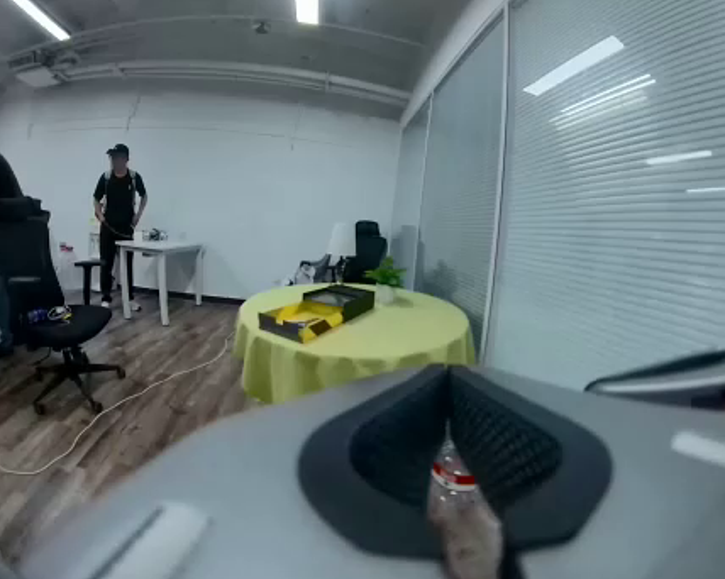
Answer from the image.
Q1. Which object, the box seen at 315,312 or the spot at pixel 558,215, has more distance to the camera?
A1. the box seen at 315,312

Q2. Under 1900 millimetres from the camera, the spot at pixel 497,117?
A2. yep

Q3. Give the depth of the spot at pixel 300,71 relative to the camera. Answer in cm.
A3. 227.9 centimetres

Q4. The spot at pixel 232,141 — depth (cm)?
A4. 289.4 centimetres

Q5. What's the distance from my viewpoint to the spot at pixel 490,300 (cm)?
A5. 99.7 centimetres

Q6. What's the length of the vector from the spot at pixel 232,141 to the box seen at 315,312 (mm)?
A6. 3020 millimetres

